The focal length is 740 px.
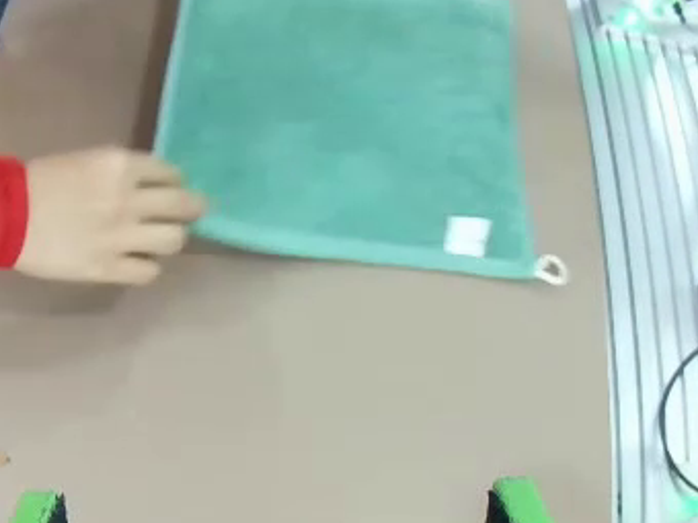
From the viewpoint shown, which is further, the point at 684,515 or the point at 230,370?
the point at 684,515

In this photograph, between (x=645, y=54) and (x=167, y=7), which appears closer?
(x=167, y=7)

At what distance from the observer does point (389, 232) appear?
2.101 feet

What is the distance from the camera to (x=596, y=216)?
681 millimetres

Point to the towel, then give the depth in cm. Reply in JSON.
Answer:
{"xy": [339, 103], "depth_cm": 68.5}

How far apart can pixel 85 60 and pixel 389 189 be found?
1.043 feet

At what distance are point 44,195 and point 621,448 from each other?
2.023 feet

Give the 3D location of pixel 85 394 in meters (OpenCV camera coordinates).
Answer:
(-0.205, 0.104, 0.549)

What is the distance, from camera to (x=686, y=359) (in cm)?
78.7

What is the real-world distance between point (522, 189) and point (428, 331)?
6.74 inches

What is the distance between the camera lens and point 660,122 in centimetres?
92.7

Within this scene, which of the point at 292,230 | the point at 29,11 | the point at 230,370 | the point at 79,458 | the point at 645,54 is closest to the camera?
the point at 79,458

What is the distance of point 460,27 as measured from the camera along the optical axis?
74.5 centimetres

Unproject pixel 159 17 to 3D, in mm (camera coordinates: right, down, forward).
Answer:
(-186, -247, 705)

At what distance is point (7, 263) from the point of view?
17.77 inches

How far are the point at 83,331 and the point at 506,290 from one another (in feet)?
1.17

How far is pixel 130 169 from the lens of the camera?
48.7 cm

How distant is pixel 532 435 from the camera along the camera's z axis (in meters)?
0.59
